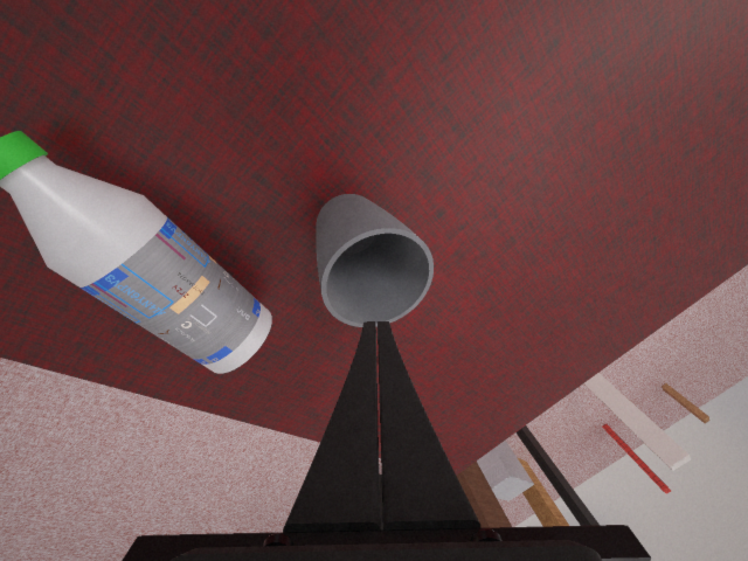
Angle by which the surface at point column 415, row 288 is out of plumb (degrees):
3°
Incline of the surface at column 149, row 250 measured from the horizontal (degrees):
46°
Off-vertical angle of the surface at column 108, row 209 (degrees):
31°
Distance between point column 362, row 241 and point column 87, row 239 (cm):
18.6cm
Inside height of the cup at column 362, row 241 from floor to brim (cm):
8.7cm
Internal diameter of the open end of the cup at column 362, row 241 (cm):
7.0cm
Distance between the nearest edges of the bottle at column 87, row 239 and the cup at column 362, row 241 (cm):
6.4cm
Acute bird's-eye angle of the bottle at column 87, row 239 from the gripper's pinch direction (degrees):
64°
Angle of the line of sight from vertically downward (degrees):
38°
